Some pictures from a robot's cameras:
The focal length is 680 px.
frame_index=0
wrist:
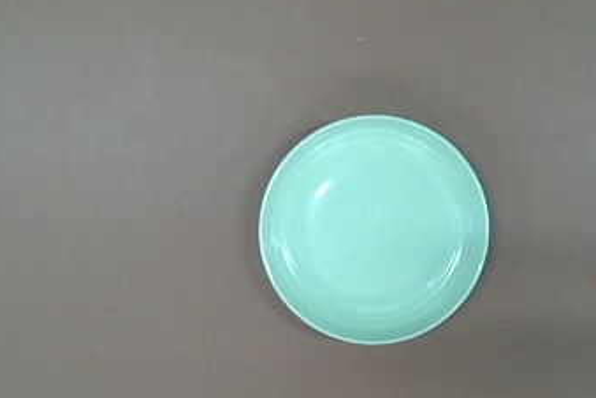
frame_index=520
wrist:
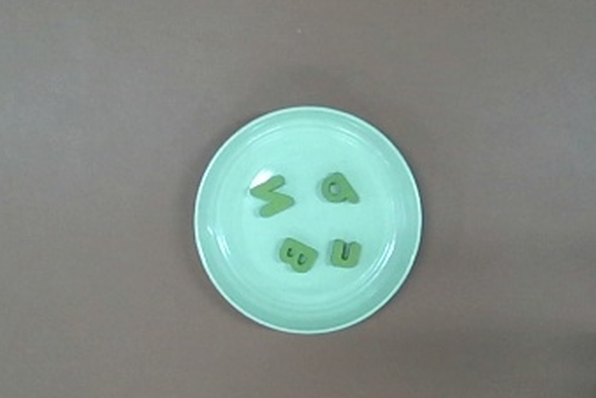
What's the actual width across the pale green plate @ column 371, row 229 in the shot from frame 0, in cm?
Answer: Around 20.0cm, I'd say.
